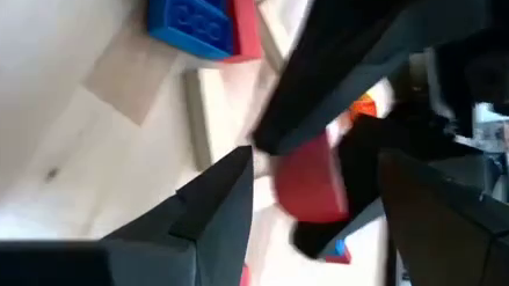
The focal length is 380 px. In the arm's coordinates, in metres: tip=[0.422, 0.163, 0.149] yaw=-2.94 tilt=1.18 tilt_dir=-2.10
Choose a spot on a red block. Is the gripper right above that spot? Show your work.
Red block: at (308, 178)
Going straight down, the gripper lands at: (317, 163)
Offset right in the image ≈ 0.002 m
Offset up in the image ≈ -0.004 m
Image right, in the arm's axes = (cos(yaw), sin(yaw)) = (cos(-2.94), sin(-2.94)) = (-0.980, -0.200)
Image up, in the arm's axes = (-sin(yaw), cos(yaw)) = (0.200, -0.980)
Move = offset right × image right + offset up × image up = 0.002 × (-0.980, -0.200) + (-0.004) × (0.200, -0.980) = (-0.003, 0.004) m
Target = tip + move = (0.422, 0.163) + (-0.003, 0.004) = (0.419, 0.167) m
Distance to move = √((-0.003)² + 0.004²) = 0.005 m
Lined up (within 0.02 m)? 0.005 < 0.02, so yes
